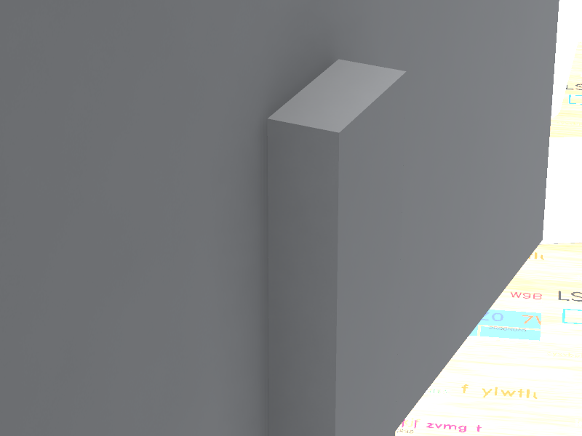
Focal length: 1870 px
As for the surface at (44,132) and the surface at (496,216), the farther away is the surface at (496,216).
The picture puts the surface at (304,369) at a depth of 63.0 cm.
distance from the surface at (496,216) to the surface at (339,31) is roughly 23.6 cm
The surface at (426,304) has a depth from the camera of 78.4 cm.
